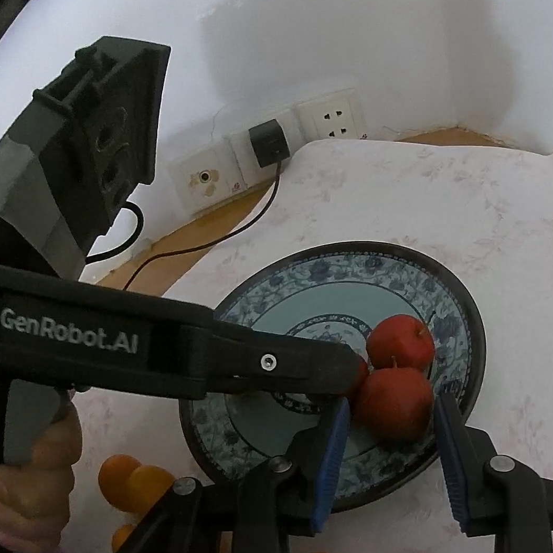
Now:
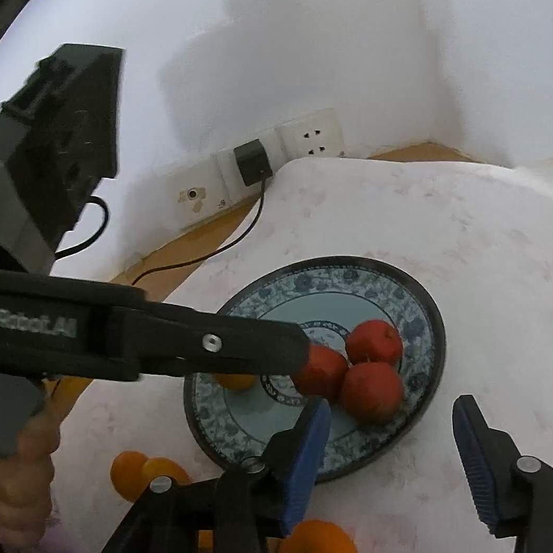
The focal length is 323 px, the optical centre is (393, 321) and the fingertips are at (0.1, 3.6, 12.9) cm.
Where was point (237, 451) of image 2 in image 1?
[235, 463]
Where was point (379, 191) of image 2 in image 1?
[405, 175]
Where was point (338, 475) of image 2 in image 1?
[353, 503]
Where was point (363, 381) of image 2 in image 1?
[387, 389]
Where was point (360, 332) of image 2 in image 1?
[385, 329]
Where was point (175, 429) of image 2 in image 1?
[169, 435]
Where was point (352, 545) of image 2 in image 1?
out of view
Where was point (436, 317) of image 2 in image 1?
[473, 314]
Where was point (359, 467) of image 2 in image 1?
[379, 495]
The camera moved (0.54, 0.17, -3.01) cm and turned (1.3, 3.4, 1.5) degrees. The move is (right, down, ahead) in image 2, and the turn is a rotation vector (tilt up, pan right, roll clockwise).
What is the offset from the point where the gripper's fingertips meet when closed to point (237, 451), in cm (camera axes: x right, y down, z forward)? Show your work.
Same point in image 1: (235, 463)
Lens distortion: too large to triangulate
Estimated depth ≈ 15.7 cm
Right of the camera ≈ -8.8 cm
Down from the camera ≈ 7.4 cm
From the fingertips = (right, down, depth) - fingertips = (-8.8, 7.4, 15.7) - (0.1, 3.6, 12.9) = (-8.9, 3.8, 2.8) cm
Between the fingers? no
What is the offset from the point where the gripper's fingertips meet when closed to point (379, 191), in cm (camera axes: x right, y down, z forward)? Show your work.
Same point in image 1: (405, 175)
Lens distortion: small
Corrected for the turn = (405, 175) rotated by (-1.3, -3.4, -1.5) degrees = (382, 184)
Parallax in y = 184 - 191 = -7 px, too small to triangulate
Estimated depth ≈ 33.0 cm
Right of the camera ≈ -1.5 cm
Down from the camera ≈ -14.1 cm
From the fingertips = (right, down, depth) - fingertips = (-1.5, -14.1, 33.0) - (0.1, 3.6, 12.9) = (-1.6, -17.7, 20.1) cm
Between the fingers? no
